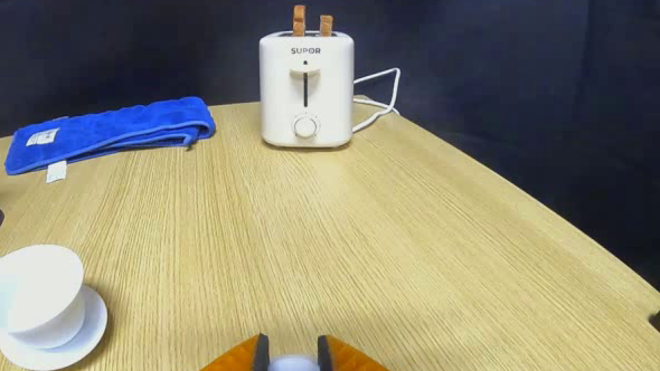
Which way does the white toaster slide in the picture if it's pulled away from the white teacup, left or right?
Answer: right
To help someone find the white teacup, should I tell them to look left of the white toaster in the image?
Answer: yes
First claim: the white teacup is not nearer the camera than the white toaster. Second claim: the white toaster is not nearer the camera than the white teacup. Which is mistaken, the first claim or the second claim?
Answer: the first claim
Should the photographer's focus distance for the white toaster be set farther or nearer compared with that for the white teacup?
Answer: farther
